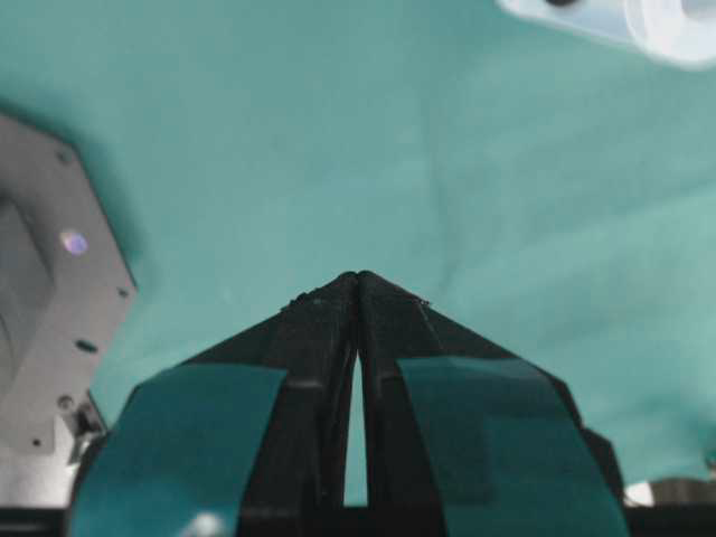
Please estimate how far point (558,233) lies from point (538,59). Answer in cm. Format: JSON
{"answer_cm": 11.1}
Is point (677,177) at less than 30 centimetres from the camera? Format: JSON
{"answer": false}
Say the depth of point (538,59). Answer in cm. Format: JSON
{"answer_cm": 40.5}
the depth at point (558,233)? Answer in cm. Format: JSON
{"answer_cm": 45.3}
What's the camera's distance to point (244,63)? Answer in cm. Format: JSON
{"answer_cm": 37.5}
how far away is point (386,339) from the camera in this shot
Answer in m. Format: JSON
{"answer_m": 0.117}
